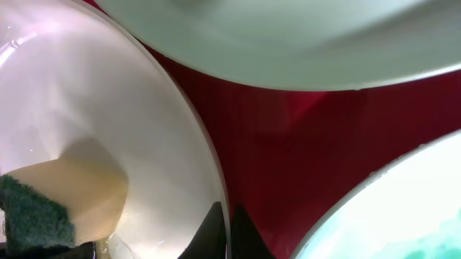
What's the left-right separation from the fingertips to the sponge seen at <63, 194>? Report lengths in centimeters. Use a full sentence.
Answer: In the left-right direction, the sponge seen at <63, 194> is displaced from the claw by 7.2 centimeters to the left.
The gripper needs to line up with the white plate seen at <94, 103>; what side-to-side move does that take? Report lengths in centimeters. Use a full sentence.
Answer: In the left-right direction, the white plate seen at <94, 103> is displaced from the claw by 6.5 centimeters to the left.
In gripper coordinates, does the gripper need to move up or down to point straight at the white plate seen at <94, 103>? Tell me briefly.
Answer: Shift up.
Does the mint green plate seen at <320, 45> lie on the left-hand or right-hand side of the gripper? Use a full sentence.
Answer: Compared with the jaws, the mint green plate seen at <320, 45> is off to the right.
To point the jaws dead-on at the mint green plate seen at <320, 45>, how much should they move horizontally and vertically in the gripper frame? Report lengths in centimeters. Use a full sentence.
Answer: It's 3.0 centimeters to the right and 6.4 centimeters up in the gripper's frame.
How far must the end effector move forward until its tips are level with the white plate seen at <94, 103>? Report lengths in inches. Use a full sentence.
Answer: Ignoring sideways offset, the white plate seen at <94, 103> is ahead of the fingertips along the tool axis by 1.3 inches.
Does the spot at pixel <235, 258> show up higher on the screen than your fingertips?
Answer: No.
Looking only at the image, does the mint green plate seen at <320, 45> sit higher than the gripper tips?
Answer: Yes.
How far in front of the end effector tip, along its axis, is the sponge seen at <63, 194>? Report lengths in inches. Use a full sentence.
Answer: Ignoring sideways offset, the sponge seen at <63, 194> is ahead of the fingertips along the tool axis by 0.3 inches.
